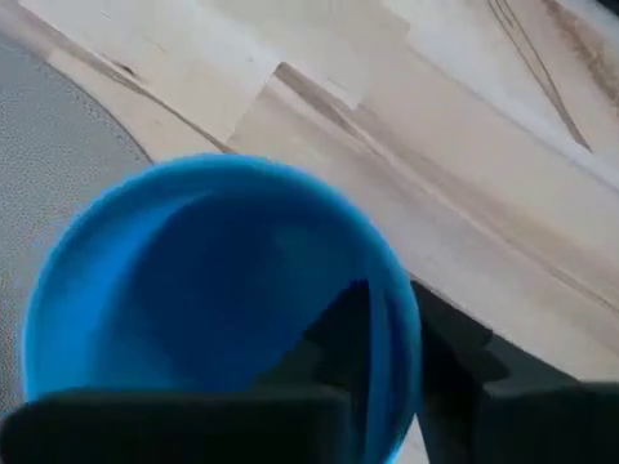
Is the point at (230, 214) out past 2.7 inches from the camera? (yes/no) Yes
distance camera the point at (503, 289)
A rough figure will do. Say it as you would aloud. Seven inches
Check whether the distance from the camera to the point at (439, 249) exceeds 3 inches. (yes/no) Yes
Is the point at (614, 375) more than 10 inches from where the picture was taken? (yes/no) No
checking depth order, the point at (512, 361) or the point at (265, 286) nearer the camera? The point at (512, 361)
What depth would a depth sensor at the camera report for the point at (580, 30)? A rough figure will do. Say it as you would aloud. Seven inches
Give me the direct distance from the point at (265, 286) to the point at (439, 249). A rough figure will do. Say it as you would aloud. Four inches
